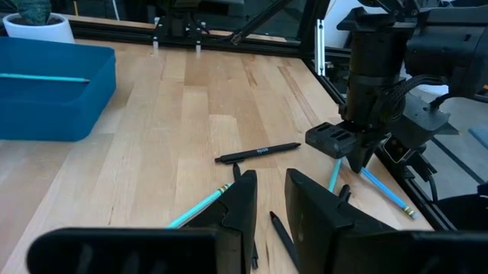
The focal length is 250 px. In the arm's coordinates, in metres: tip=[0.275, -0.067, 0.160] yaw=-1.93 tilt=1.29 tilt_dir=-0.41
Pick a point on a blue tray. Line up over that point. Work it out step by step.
Blue tray: at (51, 109)
Spot straight below the gripper: below the image
Gap right in the image ≈ -0.235 m
Gap up in the image ≈ 0.185 m
Image right, in the arm's axes = (cos(yaw), sin(yaw)) = (cos(-1.93), sin(-1.93)) = (-0.352, -0.936)
Image up, in the arm's axes = (-sin(yaw), cos(yaw)) = (0.936, -0.352)
Move = gap right * image right + gap up * image up = -0.235 * (-0.352, -0.936) + 0.185 * (0.936, -0.352) = (0.256, 0.155) m
Target = tip + move = (0.275, -0.067) + (0.256, 0.155) = (0.531, 0.088) m
Length of the move = sqrt(0.256^2 + 0.155^2) = 0.299 m
Lined up to begin with (within 0.02 m)? 0.299 >= 0.02, so no
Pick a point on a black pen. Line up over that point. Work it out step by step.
Black pen: at (232, 158)
Spot straight below the gripper: below the image
Gap right in the image ≈ -0.004 m
Gap up in the image ≈ 0.191 m
Image right, in the arm's axes = (cos(yaw), sin(yaw)) = (cos(-1.93), sin(-1.93)) = (-0.352, -0.936)
Image up, in the arm's axes = (-sin(yaw), cos(yaw)) = (0.936, -0.352)
Move = gap right * image right + gap up * image up = -0.004 * (-0.352, -0.936) + 0.191 * (0.936, -0.352) = (0.180, -0.063) m
Target = tip + move = (0.275, -0.067) + (0.180, -0.063) = (0.455, -0.130) m
Length of the move = sqrt(0.180^2 + (-0.063)^2) = 0.191 m
Lined up to begin with (within 0.02 m)? 0.191 >= 0.02, so no
